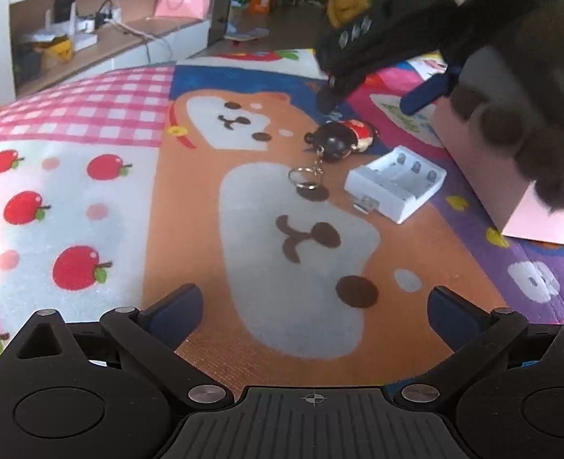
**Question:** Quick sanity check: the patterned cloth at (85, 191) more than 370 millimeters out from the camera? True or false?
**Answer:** false

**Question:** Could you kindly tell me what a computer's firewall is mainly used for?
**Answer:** Blocking unwanted network traffic.

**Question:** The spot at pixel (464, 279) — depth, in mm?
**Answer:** 200 millimeters

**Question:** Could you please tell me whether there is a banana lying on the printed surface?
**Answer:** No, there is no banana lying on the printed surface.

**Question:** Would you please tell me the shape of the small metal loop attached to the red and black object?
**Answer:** A round ring.

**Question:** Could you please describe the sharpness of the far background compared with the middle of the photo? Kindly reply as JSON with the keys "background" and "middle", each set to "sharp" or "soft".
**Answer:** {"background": "soft", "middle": "sharp"}

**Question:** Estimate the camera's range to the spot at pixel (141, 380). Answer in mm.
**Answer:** 66 millimeters

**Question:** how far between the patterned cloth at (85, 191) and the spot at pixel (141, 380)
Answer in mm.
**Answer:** 178 millimeters

